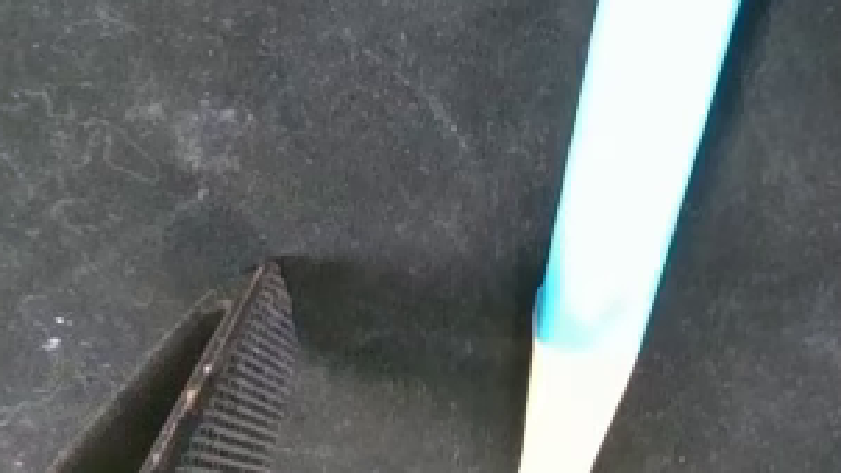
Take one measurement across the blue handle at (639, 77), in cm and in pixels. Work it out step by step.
Physical size ≈ 1.4 cm
Endpoints: (584, 66), (710, 91)
Apparent size = √((710 - 584)² + (91 - 66)²) = 128 px
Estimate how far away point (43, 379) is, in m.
0.132
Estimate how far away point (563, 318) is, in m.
0.117
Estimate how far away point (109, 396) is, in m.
0.134
